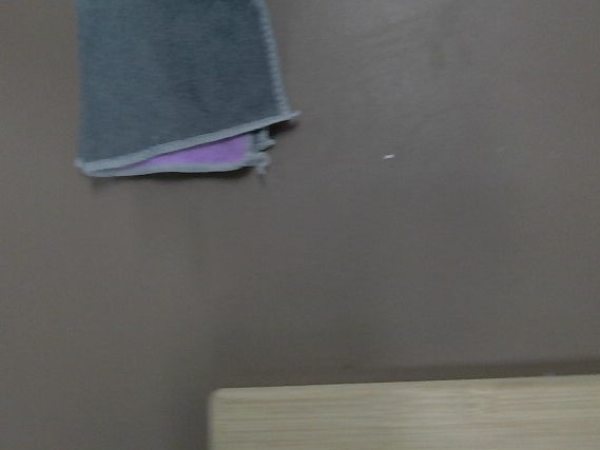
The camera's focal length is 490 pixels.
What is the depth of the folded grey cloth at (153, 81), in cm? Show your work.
Real size ≈ 13.5 cm
Edges: (80, 81), (282, 81)
Size in the image = 282 - 80 = 202 px
Distance from the camera = focal length * real size / size in the image = 490 * 13.5 / 202 = 32.7 cm
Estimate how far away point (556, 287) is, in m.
0.271
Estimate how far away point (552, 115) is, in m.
0.280
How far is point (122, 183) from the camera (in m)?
0.314
